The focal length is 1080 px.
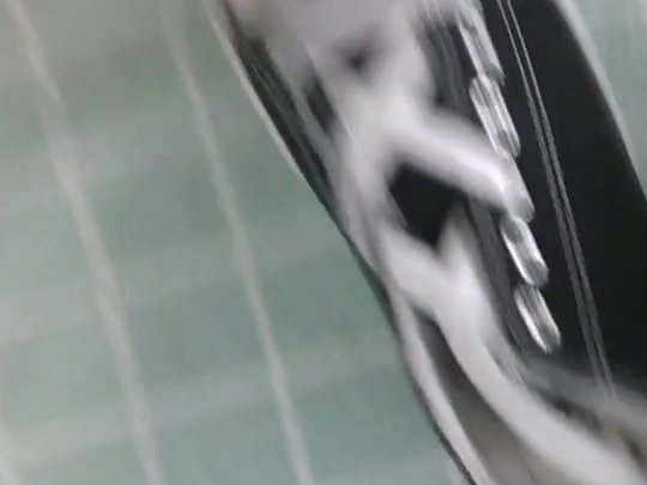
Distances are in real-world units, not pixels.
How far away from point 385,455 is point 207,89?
13.3 centimetres

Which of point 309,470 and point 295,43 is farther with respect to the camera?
point 309,470

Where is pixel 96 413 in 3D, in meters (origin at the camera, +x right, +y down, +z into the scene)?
(-0.075, 0.057, 0.372)

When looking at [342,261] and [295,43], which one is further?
[342,261]

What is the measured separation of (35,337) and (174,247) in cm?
5.7

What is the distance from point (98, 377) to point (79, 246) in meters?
0.044

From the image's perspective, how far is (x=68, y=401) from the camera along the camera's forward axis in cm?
37.5

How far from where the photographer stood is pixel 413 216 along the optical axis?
28.9 centimetres

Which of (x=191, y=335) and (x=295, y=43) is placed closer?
(x=295, y=43)

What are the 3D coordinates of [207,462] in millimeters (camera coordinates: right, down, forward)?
(-38, 73, 361)

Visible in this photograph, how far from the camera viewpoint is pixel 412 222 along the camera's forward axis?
0.289m

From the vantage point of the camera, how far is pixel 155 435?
0.366 meters

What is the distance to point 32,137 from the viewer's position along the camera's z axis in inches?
15.01

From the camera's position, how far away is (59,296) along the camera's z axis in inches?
14.85

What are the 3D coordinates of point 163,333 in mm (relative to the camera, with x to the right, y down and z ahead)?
(-52, 30, 367)

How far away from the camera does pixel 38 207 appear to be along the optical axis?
380 mm

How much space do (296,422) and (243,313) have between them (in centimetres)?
4.0

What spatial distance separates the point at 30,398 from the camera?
0.378 m

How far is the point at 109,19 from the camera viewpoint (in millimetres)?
375

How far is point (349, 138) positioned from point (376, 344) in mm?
80

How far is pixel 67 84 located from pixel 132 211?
48mm
